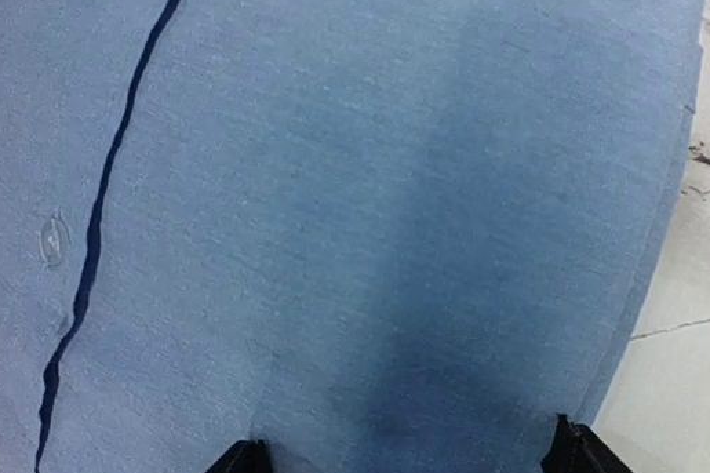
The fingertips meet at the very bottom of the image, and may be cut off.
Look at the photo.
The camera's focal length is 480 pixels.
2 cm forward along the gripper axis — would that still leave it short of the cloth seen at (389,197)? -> Yes
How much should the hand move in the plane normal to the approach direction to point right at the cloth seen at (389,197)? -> 0.4 cm to the left / 4.5 cm up
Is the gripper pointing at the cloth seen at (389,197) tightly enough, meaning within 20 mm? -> No
